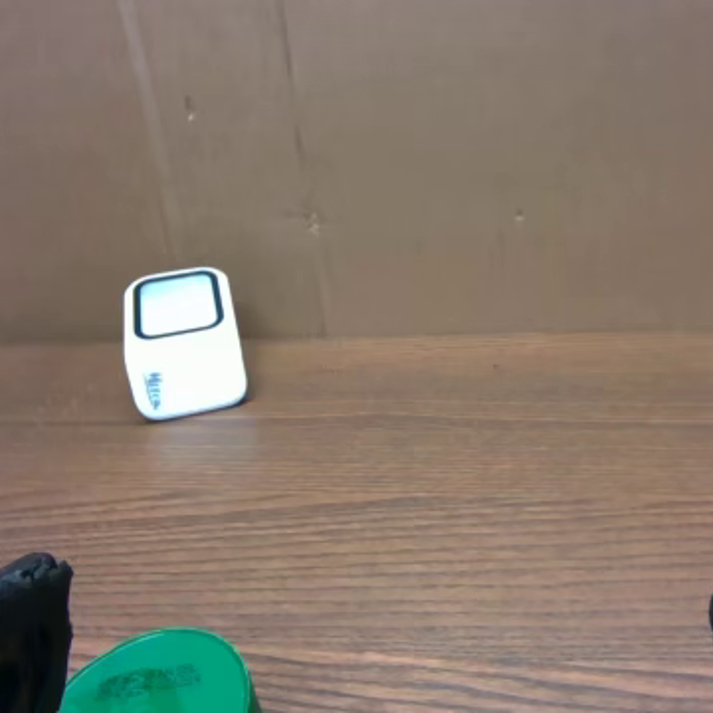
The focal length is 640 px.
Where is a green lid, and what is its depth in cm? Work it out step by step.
Position in the image: (173, 672)
Edges: (82, 670), (246, 670)
Apparent span = 246 - 82 = 164 px
Physical span ≈ 5.5 cm
Distance = focal length · physical span / apparent span = 640 · 5.5 / 164 = 21.5 cm
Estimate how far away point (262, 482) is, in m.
0.439
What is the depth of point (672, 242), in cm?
56.8
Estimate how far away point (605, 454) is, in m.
0.439
